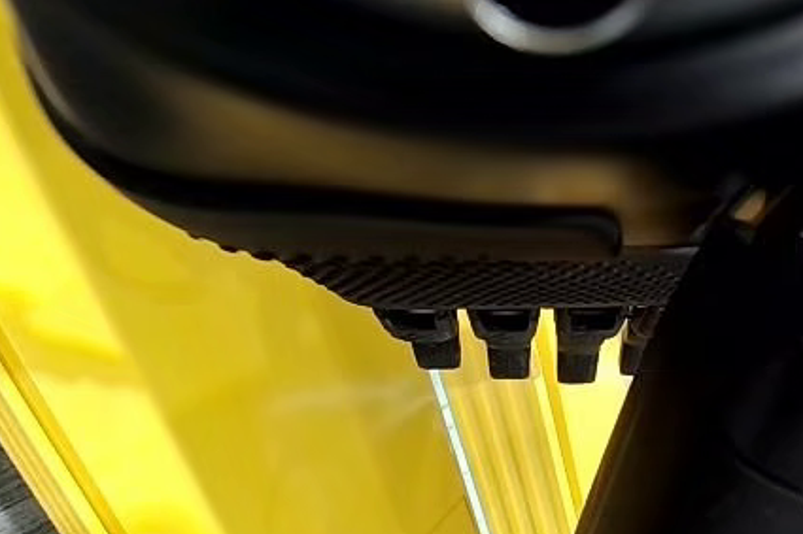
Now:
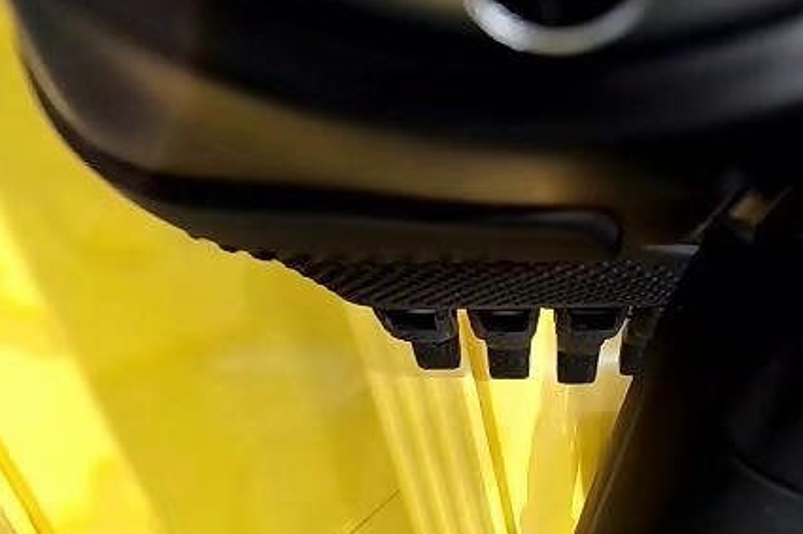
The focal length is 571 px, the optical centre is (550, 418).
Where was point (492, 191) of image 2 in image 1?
on the gripper
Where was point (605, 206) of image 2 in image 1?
on the gripper
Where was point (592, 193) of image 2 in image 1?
on the gripper
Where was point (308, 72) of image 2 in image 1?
on the gripper
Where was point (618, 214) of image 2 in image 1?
on the gripper
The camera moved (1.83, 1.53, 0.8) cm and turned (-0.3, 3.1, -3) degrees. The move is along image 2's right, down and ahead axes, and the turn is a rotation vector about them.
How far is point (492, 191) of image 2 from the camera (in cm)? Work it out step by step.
In image 1: it moves with the camera, so can't triangulate
Depth by eye ≈ 7.5 cm
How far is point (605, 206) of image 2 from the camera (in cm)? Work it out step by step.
In image 1: it moves with the camera, so can't triangulate
Depth by eye ≈ 6.7 cm
